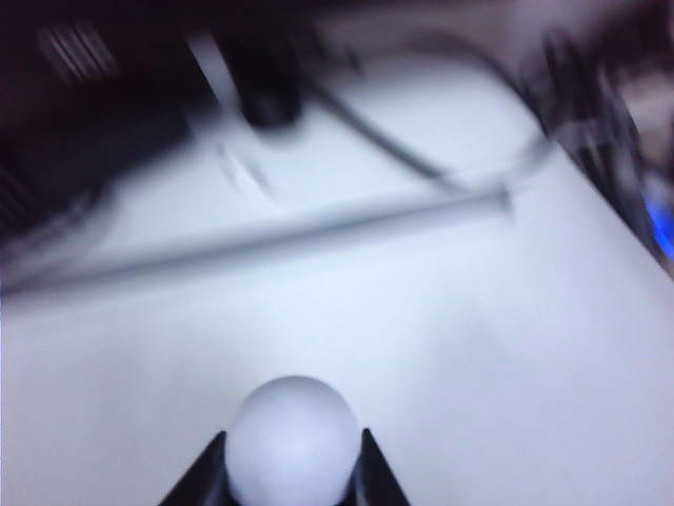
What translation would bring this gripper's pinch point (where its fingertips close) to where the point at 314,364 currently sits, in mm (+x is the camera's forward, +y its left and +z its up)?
(106, 3, -10)

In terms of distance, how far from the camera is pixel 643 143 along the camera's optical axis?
12.22 inches

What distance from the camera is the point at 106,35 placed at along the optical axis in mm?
189

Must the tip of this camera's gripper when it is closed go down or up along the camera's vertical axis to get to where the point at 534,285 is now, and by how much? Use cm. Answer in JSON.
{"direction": "up", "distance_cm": 2.2}

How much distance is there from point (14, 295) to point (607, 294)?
0.274 meters

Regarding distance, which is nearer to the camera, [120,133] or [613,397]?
[613,397]

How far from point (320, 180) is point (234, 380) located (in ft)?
0.397

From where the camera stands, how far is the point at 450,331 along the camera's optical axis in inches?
8.10

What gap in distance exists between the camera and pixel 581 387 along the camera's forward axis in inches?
7.31

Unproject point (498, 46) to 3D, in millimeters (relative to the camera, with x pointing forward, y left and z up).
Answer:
(349, -113, 148)

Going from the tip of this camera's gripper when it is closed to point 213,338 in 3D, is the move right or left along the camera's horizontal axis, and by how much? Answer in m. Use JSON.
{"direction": "left", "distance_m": 0.049}

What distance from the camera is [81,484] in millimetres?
181

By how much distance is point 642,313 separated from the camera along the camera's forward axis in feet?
0.665

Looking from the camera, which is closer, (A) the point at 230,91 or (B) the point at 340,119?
(A) the point at 230,91

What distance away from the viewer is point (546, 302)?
0.210 m

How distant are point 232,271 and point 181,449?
82 mm

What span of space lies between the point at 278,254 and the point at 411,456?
0.109 metres

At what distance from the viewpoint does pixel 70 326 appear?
0.226 m

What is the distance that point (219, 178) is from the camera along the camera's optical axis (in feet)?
0.917

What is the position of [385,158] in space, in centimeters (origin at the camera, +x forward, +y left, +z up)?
(27.6, -2.5, 5.3)

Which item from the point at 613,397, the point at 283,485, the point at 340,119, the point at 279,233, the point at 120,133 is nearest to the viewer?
the point at 283,485

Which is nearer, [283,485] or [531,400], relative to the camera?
[283,485]

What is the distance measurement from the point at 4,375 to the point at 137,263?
0.243 ft

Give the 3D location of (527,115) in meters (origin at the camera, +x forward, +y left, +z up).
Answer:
(0.289, -0.111, 0.082)

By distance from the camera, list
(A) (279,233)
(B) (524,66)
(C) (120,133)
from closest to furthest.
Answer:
(A) (279,233) < (C) (120,133) < (B) (524,66)

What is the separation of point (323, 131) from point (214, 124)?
7.2cm

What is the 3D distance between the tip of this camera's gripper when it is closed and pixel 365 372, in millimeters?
104
